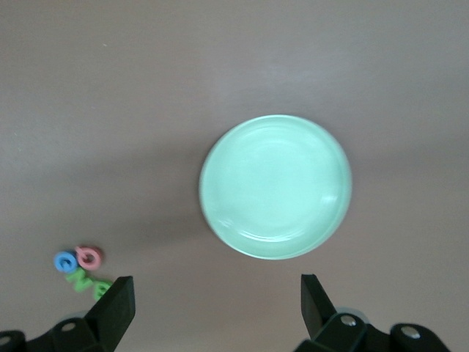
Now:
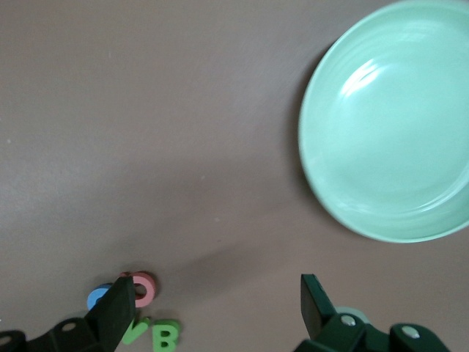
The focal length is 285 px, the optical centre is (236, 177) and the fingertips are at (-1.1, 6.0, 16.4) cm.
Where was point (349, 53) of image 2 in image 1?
[247, 133]
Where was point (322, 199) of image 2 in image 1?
[207, 217]
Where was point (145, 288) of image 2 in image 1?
[94, 257]
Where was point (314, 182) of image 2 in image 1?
[204, 207]
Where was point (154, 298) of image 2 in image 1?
[99, 265]
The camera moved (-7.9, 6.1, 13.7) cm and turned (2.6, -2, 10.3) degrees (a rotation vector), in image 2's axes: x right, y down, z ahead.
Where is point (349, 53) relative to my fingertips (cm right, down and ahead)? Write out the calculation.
Same point in image 1: (247, 133)
Lens distortion: small
With the camera's turn undone = (247, 133) rotated by (-2.6, 2, -10.3) degrees = (250, 144)
Disparity in x = 250 - 349 = -99 px
Pixels from centre = 250 - 236 = 14 px
Depth = (focal length * move right - pixels from centre * move ahead) / disparity = (285 * (-7.9) - 14 * 13.7) / (-99) = (-2251.5 - 191.8) / (-99) = -2443.3 / (-99) = 24.7 cm
Right of the camera ≈ 9.9 cm
Down from the camera ≈ -10.8 cm
From the fingertips = (right, down, depth) - fingertips = (9.9, -10.8, 24.7) - (-1.1, 6.0, 16.4) = (11.0, -16.8, 8.3) cm
Between the fingers? no
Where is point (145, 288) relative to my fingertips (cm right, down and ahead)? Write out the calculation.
Same point in image 1: (94, 257)
Lens distortion: small, but the point shifts too little to triangulate reliably
Depth by eye ≈ 27.7 cm
Right of the camera = (x - centre x) * depth / focal length = (145 - 236) * 27.7 / 285 = -8.8 cm
Down from the camera = (y - centre y) * depth / focal length = (288 - 177) * 27.7 / 285 = 10.8 cm
From the fingertips = (right, down, depth) - fingertips = (-8.8, 10.8, 27.7) - (-1.1, 6.0, 16.4) = (-7.7, 4.8, 11.3) cm
Between the fingers? no
